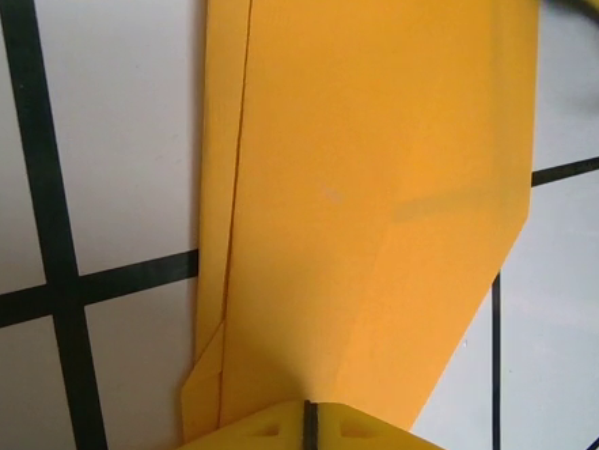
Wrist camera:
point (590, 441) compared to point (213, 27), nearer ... point (213, 27)
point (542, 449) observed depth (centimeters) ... 16
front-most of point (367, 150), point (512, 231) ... point (367, 150)
